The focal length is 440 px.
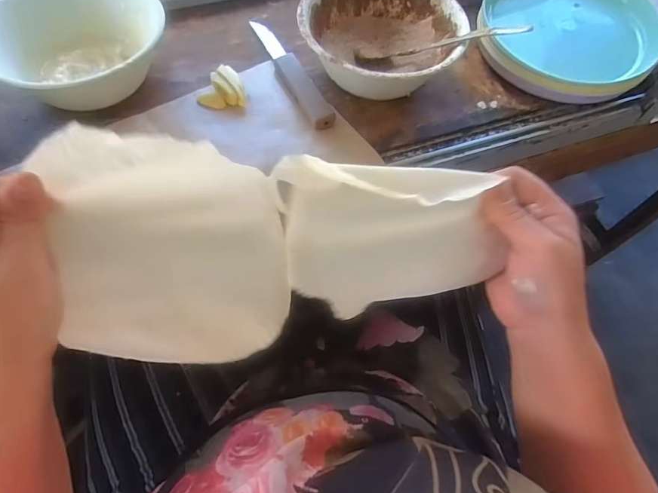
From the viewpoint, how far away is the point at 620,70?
0.454 meters

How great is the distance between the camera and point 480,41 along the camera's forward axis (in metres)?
0.471

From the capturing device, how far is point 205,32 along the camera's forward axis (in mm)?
467

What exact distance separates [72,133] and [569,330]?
322 millimetres

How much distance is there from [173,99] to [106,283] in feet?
0.764

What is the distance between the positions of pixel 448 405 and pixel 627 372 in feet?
3.113

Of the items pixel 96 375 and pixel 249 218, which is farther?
pixel 96 375

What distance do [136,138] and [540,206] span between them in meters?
0.259

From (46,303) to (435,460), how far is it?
0.766 ft

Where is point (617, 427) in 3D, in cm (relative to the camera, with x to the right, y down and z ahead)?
(19.8, 12.4, 31.4)

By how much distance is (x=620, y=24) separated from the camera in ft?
1.522

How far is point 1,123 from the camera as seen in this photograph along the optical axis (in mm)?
392

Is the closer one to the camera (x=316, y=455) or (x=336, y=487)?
(x=336, y=487)

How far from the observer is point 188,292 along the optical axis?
0.267 meters

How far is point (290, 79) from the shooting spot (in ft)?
1.391

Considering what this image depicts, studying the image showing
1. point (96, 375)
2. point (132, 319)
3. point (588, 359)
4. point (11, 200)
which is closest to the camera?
point (11, 200)

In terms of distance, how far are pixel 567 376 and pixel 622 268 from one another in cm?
122.1

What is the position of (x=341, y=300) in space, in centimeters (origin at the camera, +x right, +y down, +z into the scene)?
(0.8, 3.5, 29.5)

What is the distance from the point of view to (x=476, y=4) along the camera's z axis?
0.471 metres

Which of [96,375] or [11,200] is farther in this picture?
[96,375]

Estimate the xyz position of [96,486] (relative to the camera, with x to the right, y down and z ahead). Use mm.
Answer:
(-235, 242, 455)

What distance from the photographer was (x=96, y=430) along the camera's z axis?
482 mm

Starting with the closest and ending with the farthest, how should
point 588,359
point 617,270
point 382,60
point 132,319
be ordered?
1. point 132,319
2. point 588,359
3. point 382,60
4. point 617,270
